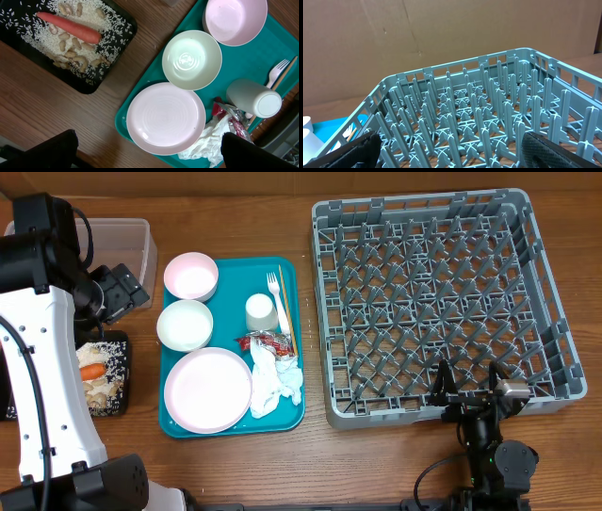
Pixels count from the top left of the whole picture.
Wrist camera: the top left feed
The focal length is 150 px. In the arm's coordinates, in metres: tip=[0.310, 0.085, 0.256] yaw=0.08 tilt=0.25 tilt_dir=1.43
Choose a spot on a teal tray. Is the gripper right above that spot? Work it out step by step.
Teal tray: pixel (125, 111)
Where the gripper would land: (143, 76)
Offset right in the image ≈ -0.042 m
Offset up in the image ≈ -0.086 m
Image right, in the arm's axes = (cos(yaw), sin(yaw)) = (cos(0.08), sin(0.08)) = (0.997, 0.080)
Image up, in the arm's axes = (-sin(yaw), cos(yaw)) = (-0.080, 0.997)
Move = offset right * image right + offset up * image up = -0.042 * (0.997, 0.080) + (-0.086) * (-0.080, 0.997) = (-0.035, -0.089) m
Target = tip + move = (0.310, 0.085) + (-0.035, -0.089) = (0.275, -0.004) m
Length of the move = sqrt((-0.035)^2 + (-0.089)^2) = 0.096 m
Lined up (within 0.02 m)? 0.096 >= 0.02, so no
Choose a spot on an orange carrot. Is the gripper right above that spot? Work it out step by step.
Orange carrot: pixel (70, 27)
Where the gripper would land: (143, 76)
Offset right in the image ≈ -0.145 m
Offset up in the image ≈ 0.101 m
Image right, in the arm's axes = (cos(yaw), sin(yaw)) = (cos(0.08), sin(0.08)) = (0.997, 0.080)
Image up, in the arm's axes = (-sin(yaw), cos(yaw)) = (-0.080, 0.997)
Move = offset right * image right + offset up * image up = -0.145 * (0.997, 0.080) + 0.101 * (-0.080, 0.997) = (-0.153, 0.089) m
Target = tip + move = (0.310, 0.085) + (-0.153, 0.089) = (0.157, 0.174) m
Length of the move = sqrt((-0.153)^2 + 0.089^2) = 0.177 m
Lined up (within 0.02 m)? 0.177 >= 0.02, so no
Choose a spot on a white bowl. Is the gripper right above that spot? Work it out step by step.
White bowl: pixel (191, 60)
Where the gripper would land: (143, 76)
Offset right in the image ≈ 0.107 m
Offset up in the image ≈ 0.038 m
Image right, in the arm's axes = (cos(yaw), sin(yaw)) = (cos(0.08), sin(0.08)) = (0.997, 0.080)
Image up, in the arm's axes = (-sin(yaw), cos(yaw)) = (-0.080, 0.997)
Move = offset right * image right + offset up * image up = 0.107 * (0.997, 0.080) + 0.038 * (-0.080, 0.997) = (0.104, 0.046) m
Target = tip + move = (0.310, 0.085) + (0.104, 0.046) = (0.414, 0.131) m
Length of the move = sqrt(0.104^2 + 0.046^2) = 0.114 m
Lined up (within 0.02 m)? 0.114 >= 0.02, so no
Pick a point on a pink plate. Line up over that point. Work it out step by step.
Pink plate: pixel (166, 117)
Where the gripper would land: (143, 76)
Offset right in the image ≈ 0.057 m
Offset up in the image ≈ -0.104 m
Image right, in the arm's axes = (cos(yaw), sin(yaw)) = (cos(0.08), sin(0.08)) = (0.997, 0.080)
Image up, in the arm's axes = (-sin(yaw), cos(yaw)) = (-0.080, 0.997)
Move = offset right * image right + offset up * image up = 0.057 * (0.997, 0.080) + (-0.104) * (-0.080, 0.997) = (0.065, -0.099) m
Target = tip + move = (0.310, 0.085) + (0.065, -0.099) = (0.375, -0.014) m
Length of the move = sqrt(0.065^2 + (-0.099)^2) = 0.118 m
Lined up before moving (within 0.02 m)? 0.118 >= 0.02, so no
